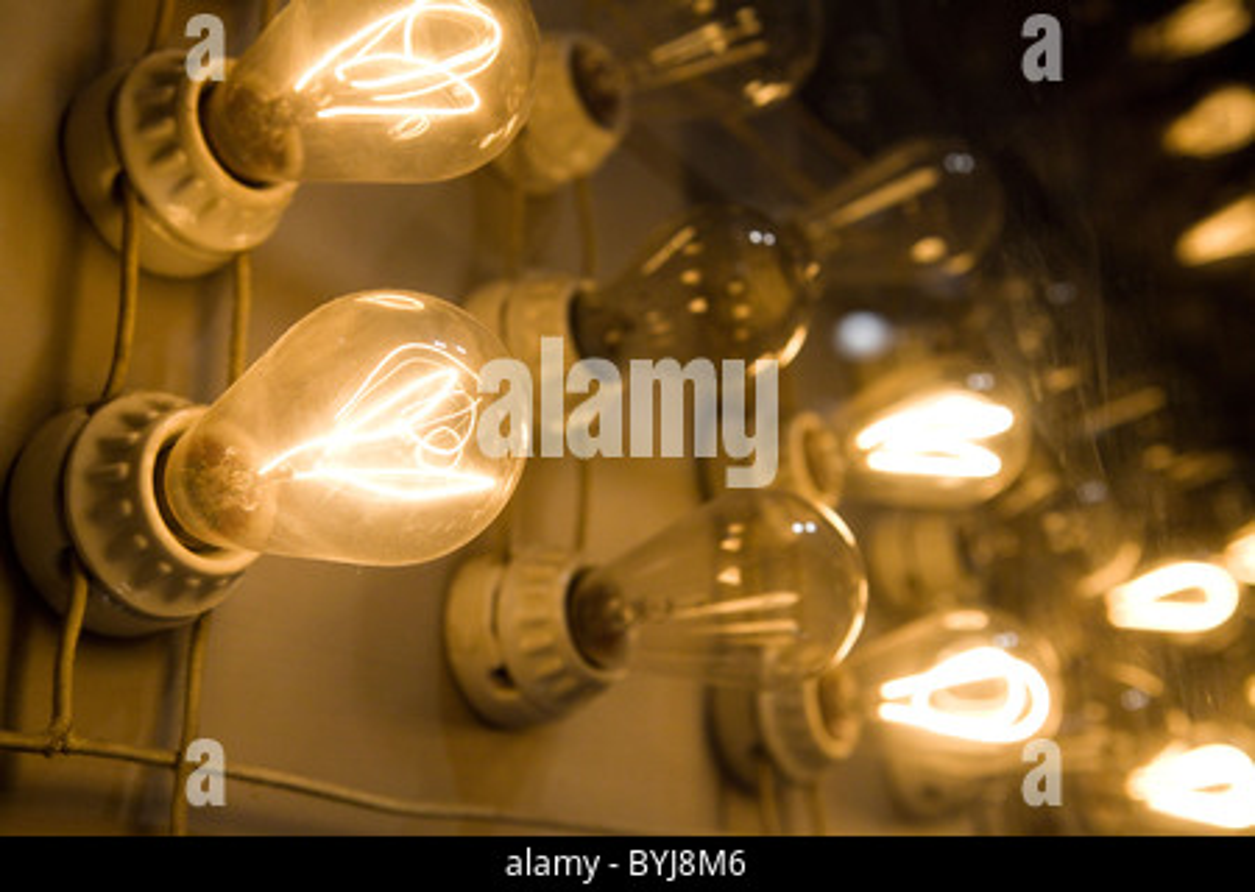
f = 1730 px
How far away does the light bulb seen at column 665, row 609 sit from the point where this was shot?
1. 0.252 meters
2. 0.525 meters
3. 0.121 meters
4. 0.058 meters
2
